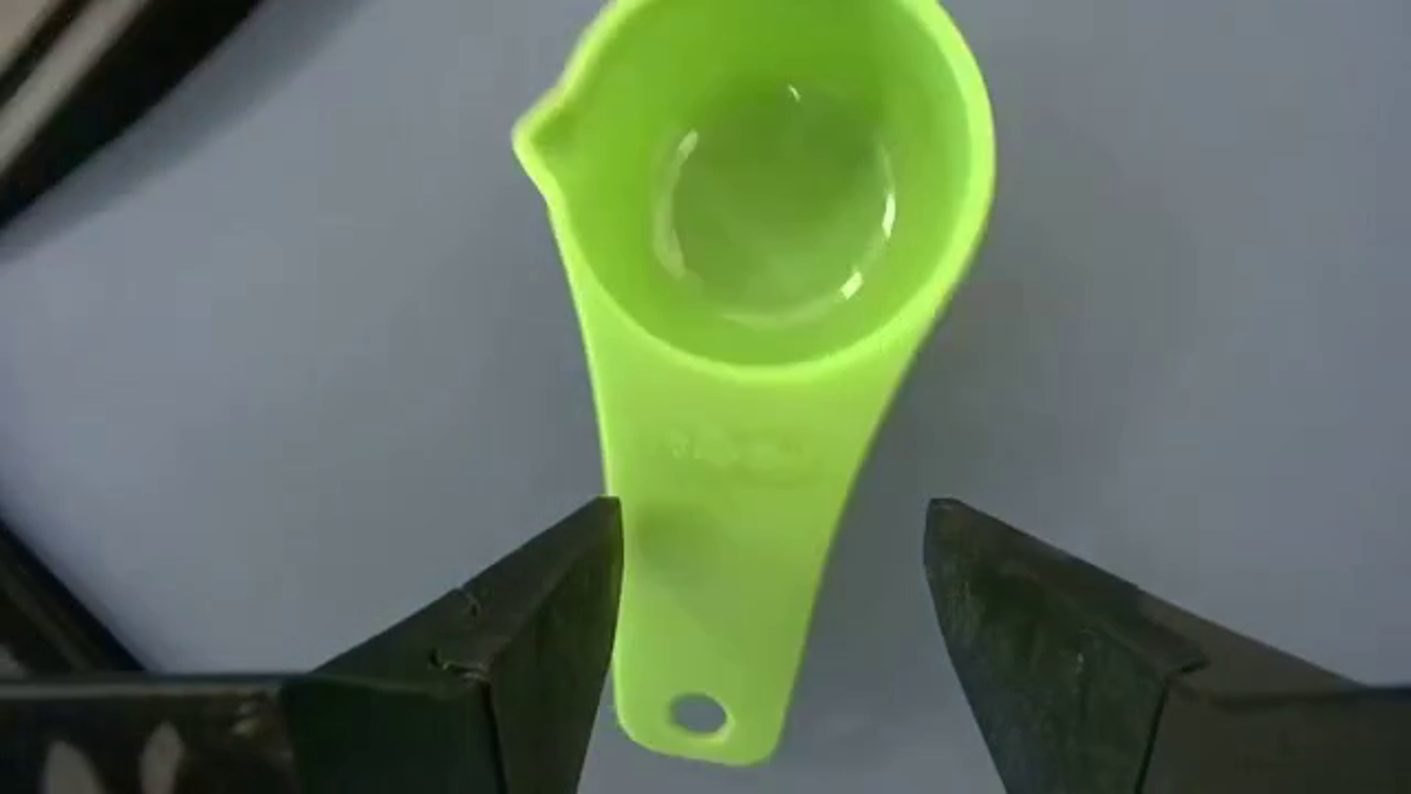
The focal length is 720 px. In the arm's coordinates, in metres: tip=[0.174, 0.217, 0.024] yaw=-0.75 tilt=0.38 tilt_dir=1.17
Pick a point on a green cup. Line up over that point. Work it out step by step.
Green cup: at (759, 287)
Going straight down, the gripper lands at: (777, 526)
Error right in the image ≈ -0.004 m
Error up in the image ≈ 0.040 m
Image right, in the arm's axes = (cos(yaw), sin(yaw)) = (cos(-0.75), sin(-0.75)) = (0.732, -0.682)
Image up, in the arm's axes = (-sin(yaw), cos(yaw)) = (0.682, 0.732)
Move = error right × image right + error up × image up = -0.004 × (0.732, -0.682) + 0.040 × (0.682, 0.732) = (0.024, 0.032) m
Target = tip + move = (0.174, 0.217) + (0.024, 0.032) = (0.198, 0.249) m
Length of the move = √(0.024² + 0.032²) = 0.040 m
Lined up before moving (within 0.02 m)? 0.040 ≥ 0.02, so no
